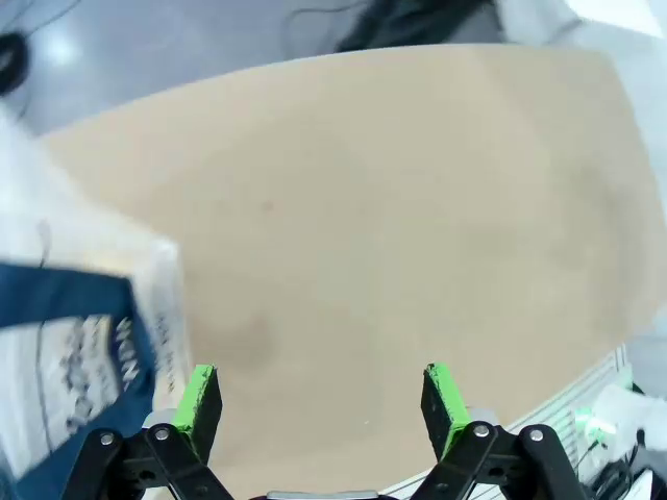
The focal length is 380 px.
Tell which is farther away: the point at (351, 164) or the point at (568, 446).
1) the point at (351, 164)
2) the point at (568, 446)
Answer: 2
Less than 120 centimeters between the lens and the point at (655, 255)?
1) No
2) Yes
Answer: 2
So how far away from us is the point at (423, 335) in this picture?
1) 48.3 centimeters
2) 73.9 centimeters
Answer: 1
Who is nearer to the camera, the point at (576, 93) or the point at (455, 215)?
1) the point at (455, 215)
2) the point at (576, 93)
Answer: 1
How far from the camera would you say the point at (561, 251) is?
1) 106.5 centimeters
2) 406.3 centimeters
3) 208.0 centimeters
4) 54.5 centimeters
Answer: 4
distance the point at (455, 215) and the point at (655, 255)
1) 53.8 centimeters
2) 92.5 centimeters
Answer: 1
